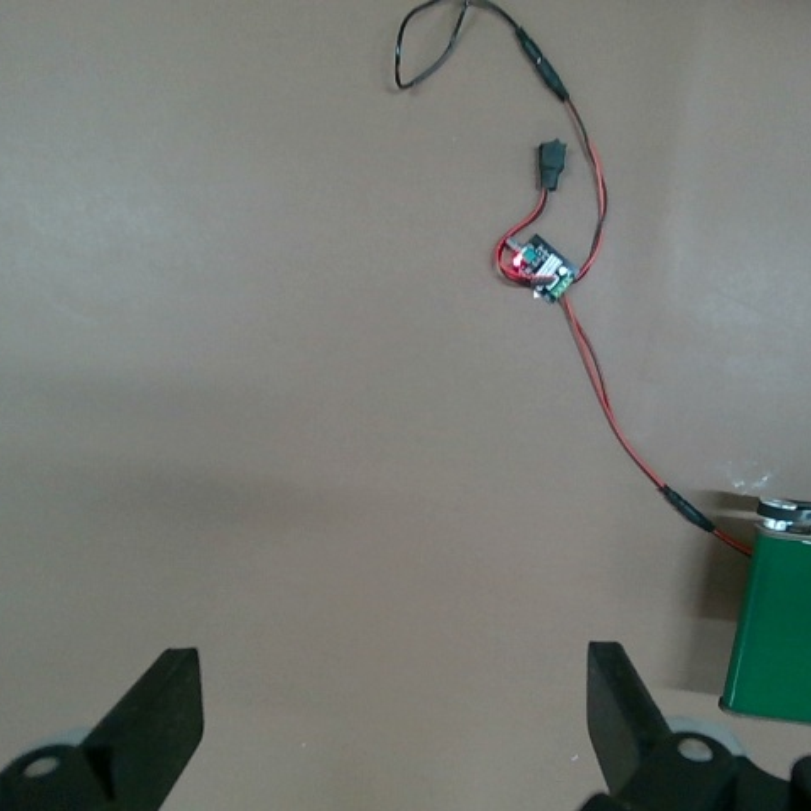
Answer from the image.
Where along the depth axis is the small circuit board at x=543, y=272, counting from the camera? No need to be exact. 54 cm
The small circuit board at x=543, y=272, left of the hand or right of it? right
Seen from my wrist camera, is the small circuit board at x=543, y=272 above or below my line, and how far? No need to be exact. 14 cm up
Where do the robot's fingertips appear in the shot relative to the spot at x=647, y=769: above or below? above
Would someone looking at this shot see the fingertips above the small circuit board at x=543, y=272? no
